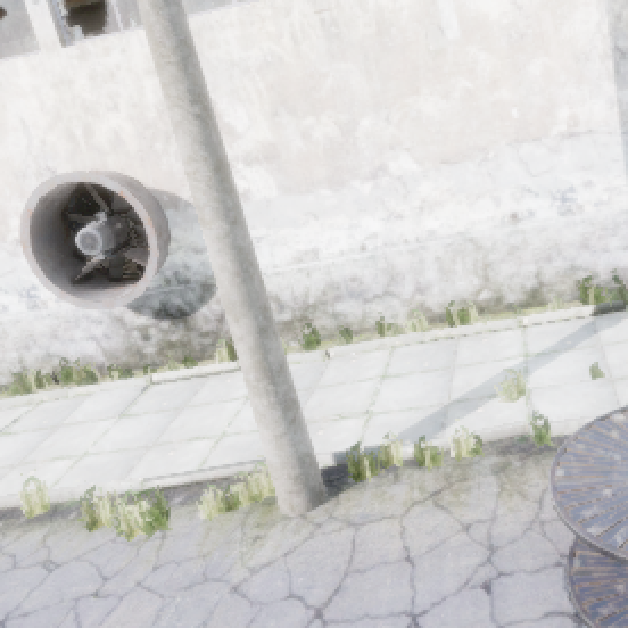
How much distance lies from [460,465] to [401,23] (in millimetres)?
6180

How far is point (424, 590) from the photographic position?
6.28m

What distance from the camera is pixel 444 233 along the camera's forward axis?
11.0m

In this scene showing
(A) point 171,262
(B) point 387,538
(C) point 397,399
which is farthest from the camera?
(A) point 171,262

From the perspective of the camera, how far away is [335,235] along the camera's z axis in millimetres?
11482

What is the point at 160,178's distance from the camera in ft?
38.9

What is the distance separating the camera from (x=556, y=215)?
10.5m

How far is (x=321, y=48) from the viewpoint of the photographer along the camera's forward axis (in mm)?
10431

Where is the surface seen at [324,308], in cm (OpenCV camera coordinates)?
(23, -14, 1201)

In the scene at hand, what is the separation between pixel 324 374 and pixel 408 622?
5.22 metres

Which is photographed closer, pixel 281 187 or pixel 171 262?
pixel 281 187

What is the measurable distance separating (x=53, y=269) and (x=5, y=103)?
2710mm

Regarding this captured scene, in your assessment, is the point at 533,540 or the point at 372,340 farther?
the point at 372,340

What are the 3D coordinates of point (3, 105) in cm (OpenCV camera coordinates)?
(-479, -335, 1207)

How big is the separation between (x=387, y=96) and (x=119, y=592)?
7.05 metres

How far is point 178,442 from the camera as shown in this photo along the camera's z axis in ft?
33.6

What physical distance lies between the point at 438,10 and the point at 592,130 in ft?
9.31

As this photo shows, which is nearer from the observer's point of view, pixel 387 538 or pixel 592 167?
pixel 387 538

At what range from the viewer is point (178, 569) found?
25.0ft

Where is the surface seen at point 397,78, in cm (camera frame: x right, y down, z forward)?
(123, -347, 1031)

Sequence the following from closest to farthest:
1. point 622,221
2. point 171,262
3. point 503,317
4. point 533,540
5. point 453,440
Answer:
point 533,540 → point 453,440 → point 622,221 → point 503,317 → point 171,262

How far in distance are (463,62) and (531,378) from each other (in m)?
4.59

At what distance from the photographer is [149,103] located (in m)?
11.4
